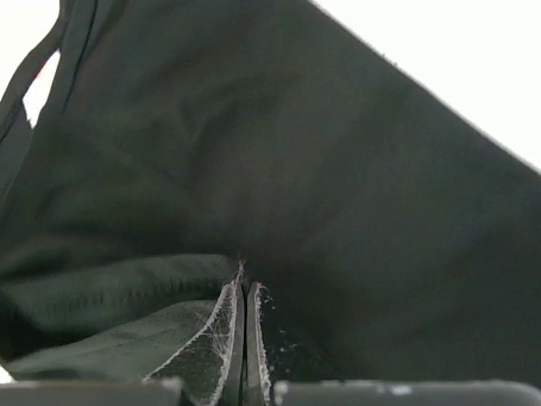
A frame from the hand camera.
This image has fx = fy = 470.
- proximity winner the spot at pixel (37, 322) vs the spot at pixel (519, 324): the spot at pixel (519, 324)
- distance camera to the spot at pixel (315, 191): 17.5 cm
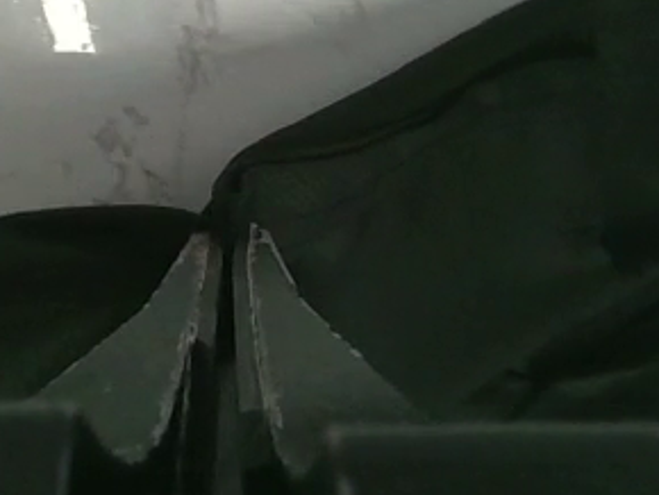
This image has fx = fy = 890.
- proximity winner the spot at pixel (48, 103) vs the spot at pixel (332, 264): the spot at pixel (48, 103)
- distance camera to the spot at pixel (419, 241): 23.3 cm
